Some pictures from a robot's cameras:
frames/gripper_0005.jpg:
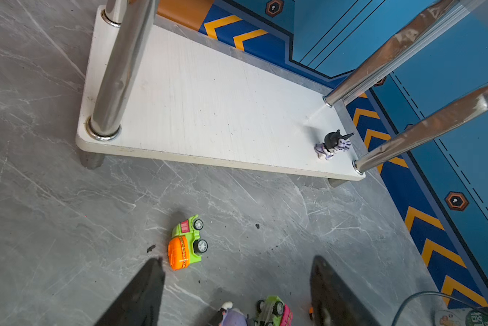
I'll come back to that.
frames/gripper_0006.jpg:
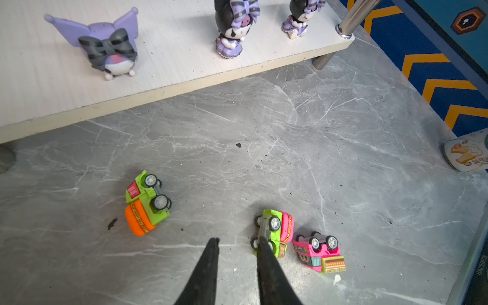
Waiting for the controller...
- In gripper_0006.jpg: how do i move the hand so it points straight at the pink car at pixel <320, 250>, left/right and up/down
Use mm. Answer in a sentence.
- That's 91 millimetres to the right and 87 millimetres down.
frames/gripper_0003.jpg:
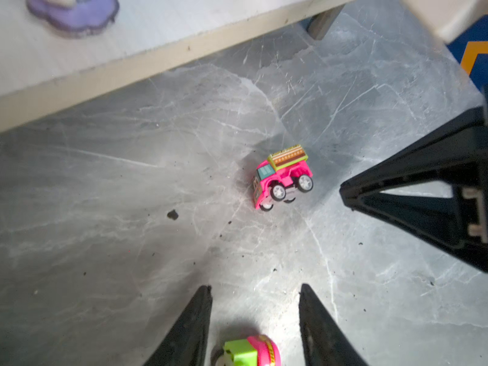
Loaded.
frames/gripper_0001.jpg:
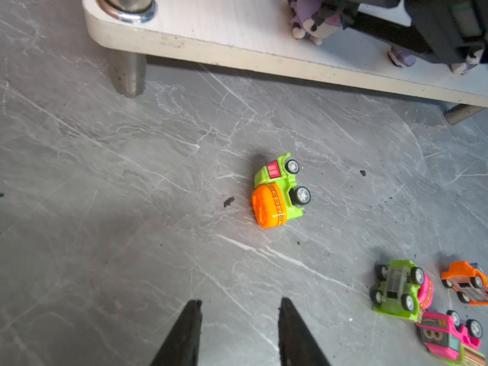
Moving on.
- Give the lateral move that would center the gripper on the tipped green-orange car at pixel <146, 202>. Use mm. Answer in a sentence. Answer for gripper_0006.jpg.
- It's 83 millimetres to the left.
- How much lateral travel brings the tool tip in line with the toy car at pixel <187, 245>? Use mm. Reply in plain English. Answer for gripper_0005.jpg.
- 51 millimetres to the left to line up with the toy car at pixel <187, 245>.
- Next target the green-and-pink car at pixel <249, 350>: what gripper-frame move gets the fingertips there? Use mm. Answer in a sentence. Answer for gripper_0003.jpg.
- The green-and-pink car at pixel <249, 350> is 2 millimetres to the left, 49 millimetres down and 4 millimetres forward.
